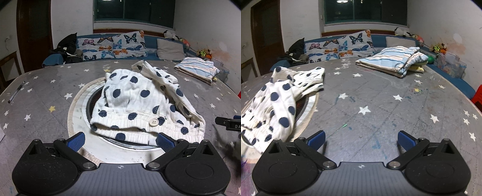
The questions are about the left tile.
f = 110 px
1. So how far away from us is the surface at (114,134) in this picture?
20 cm.
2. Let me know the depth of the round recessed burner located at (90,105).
28 cm.
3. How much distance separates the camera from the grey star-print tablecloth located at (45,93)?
32 cm.
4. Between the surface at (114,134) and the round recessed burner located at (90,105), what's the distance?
11 cm.
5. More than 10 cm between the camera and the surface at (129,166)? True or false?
False.
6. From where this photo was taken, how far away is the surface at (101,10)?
199 cm.
